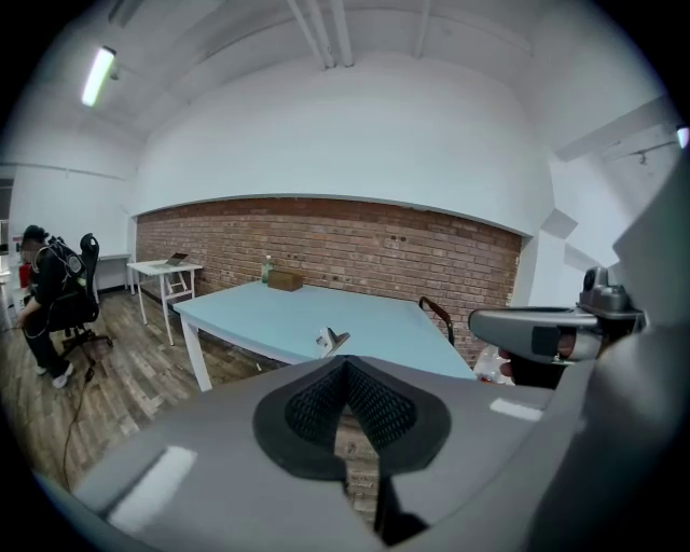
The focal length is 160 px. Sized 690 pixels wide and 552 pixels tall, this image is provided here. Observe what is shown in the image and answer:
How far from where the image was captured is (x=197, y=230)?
135.8 cm

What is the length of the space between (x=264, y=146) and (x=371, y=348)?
5.062 feet

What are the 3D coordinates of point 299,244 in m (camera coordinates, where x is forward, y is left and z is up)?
(1.207, 0.354, 0.240)

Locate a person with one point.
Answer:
(49,290)

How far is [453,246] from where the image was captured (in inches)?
41.14

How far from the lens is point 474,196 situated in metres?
0.859

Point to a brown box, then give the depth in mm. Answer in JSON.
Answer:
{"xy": [286, 281], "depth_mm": 988}

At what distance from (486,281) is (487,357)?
565 millimetres

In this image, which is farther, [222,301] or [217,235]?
[217,235]

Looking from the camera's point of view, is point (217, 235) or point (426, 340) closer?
point (426, 340)

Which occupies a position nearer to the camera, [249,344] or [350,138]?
[249,344]

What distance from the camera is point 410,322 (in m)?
0.755

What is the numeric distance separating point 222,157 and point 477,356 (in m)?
2.880

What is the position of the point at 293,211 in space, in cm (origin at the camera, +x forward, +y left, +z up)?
(118.0, 39.9, 49.4)

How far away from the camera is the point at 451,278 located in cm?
107.7

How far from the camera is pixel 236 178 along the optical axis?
1.073 meters

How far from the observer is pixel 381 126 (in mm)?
878

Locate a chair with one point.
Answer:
[436, 316]

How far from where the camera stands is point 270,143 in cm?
99.7

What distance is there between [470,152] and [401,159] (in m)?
0.533
